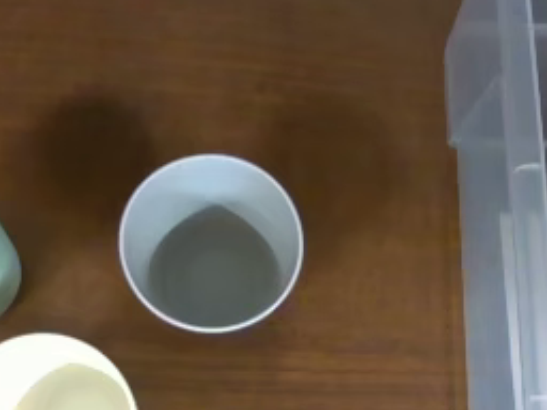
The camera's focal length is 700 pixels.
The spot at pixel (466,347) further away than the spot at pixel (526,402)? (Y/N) Y
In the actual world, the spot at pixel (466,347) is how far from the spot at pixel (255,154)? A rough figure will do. It's about 15cm.
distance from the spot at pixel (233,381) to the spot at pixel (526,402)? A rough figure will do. approx 17cm
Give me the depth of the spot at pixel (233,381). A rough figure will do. The depth is 36cm.
